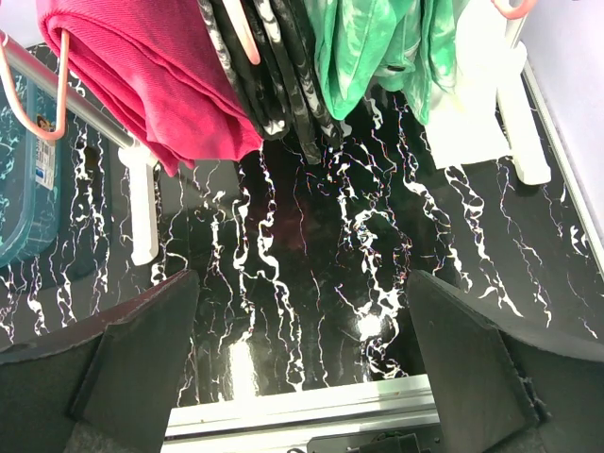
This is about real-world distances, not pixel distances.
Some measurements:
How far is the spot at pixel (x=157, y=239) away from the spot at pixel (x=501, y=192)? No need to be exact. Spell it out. Four hundred eighty-nine millimetres
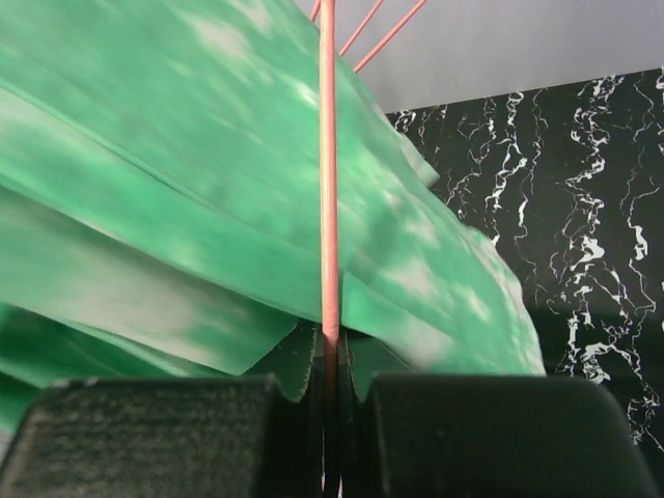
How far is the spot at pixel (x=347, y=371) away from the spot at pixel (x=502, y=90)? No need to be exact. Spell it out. Eight hundred twenty-three millimetres
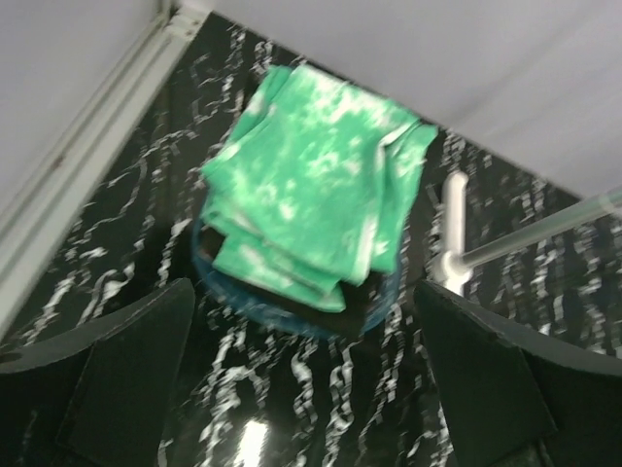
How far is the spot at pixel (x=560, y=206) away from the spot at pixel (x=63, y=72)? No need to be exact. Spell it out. Nine hundred millimetres
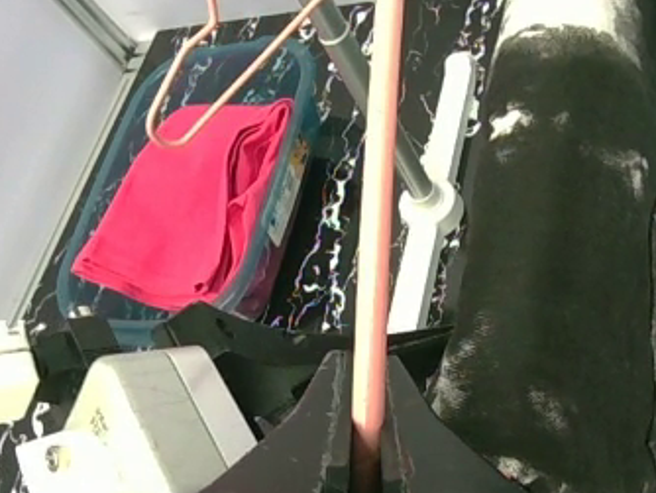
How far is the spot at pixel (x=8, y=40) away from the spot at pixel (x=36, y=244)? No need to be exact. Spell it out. Two hundred seventy-one millimetres
